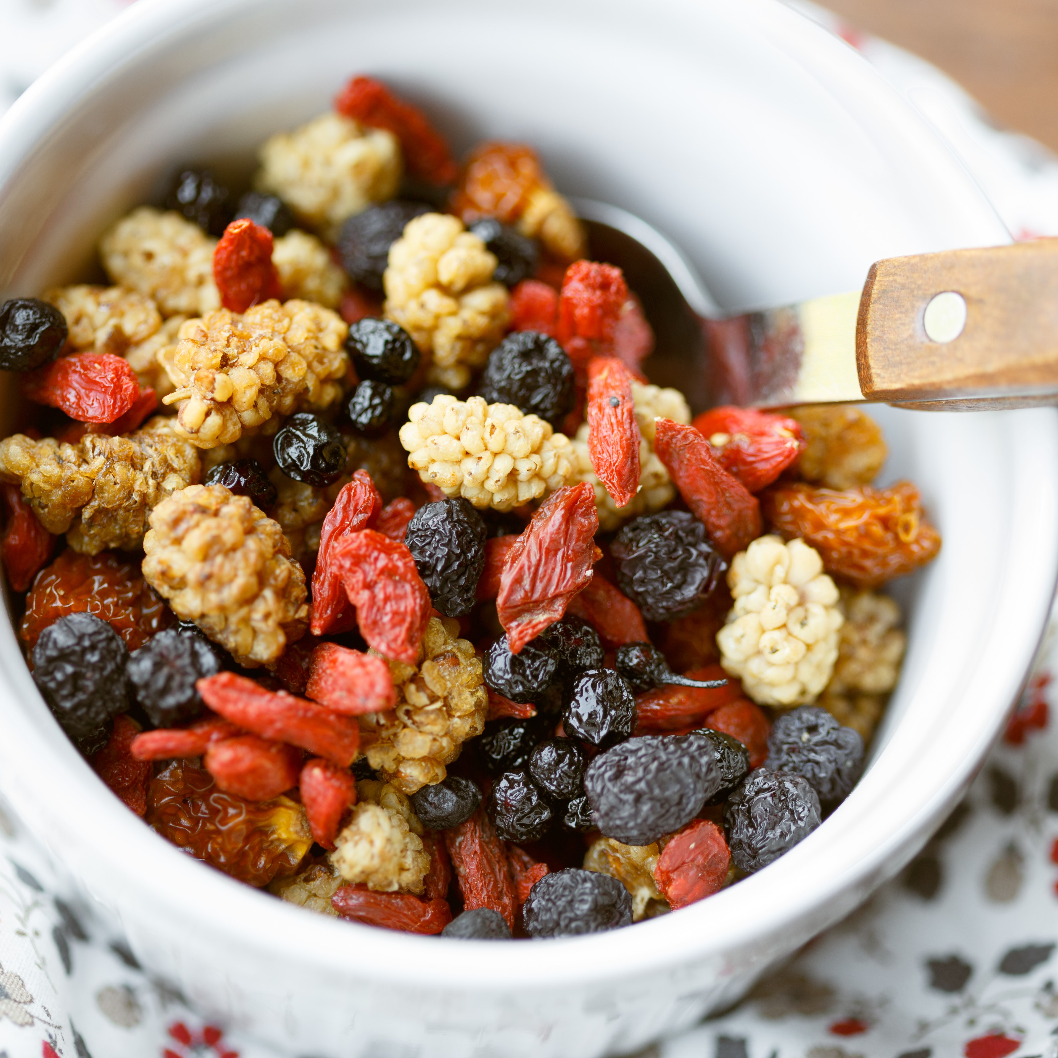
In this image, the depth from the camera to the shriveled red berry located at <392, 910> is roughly 128 millimetres.
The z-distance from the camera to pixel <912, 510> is 148 millimetres.
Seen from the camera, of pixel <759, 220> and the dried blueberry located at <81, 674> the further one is pixel <759, 220>.
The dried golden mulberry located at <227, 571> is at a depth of 125 millimetres.
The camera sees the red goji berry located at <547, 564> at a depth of 133 millimetres.
